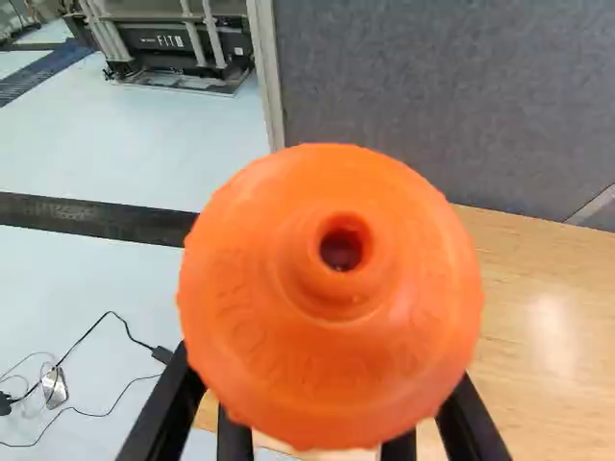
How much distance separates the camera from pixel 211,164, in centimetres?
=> 180.5 cm.
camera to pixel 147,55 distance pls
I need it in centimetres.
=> 230.1 cm.
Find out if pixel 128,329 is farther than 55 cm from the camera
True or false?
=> True.
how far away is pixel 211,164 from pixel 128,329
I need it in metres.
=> 1.249 m.
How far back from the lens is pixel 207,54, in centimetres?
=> 211.9 cm.
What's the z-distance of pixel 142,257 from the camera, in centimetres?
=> 134.9 cm.
